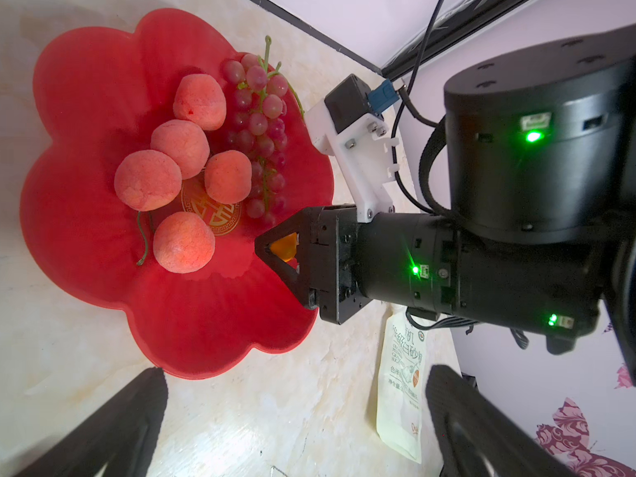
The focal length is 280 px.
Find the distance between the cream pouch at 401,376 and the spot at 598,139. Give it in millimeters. about 402 millimeters
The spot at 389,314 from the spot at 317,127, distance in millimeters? about 341 millimeters
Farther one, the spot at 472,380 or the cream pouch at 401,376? the spot at 472,380
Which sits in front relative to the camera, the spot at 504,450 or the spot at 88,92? the spot at 504,450
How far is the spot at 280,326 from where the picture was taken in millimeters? about 228 millimeters
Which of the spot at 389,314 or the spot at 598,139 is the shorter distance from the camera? the spot at 598,139
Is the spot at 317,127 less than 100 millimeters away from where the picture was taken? no
